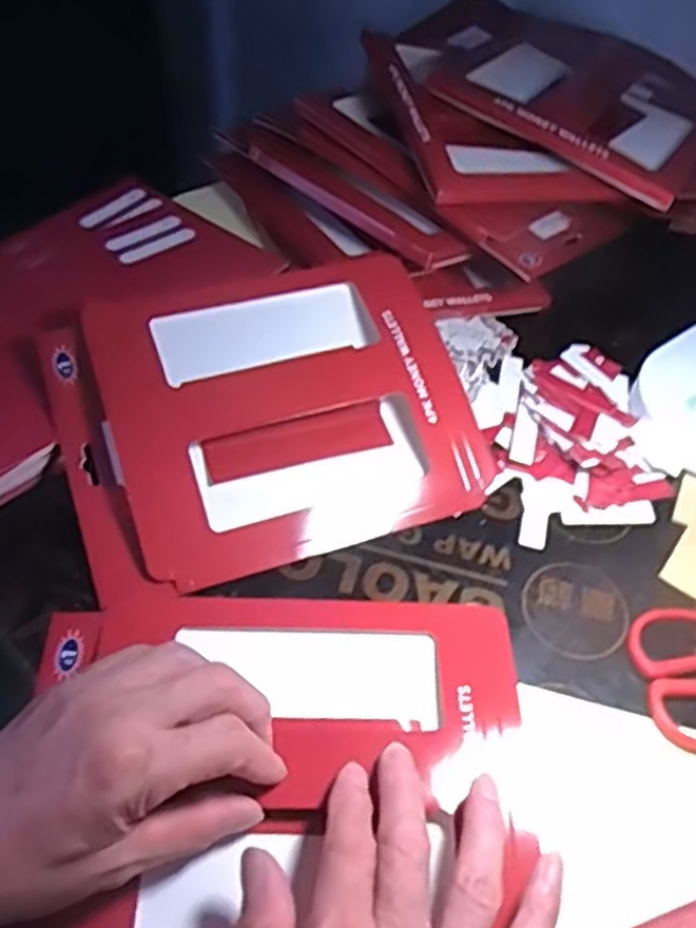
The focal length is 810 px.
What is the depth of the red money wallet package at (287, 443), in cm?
52.2
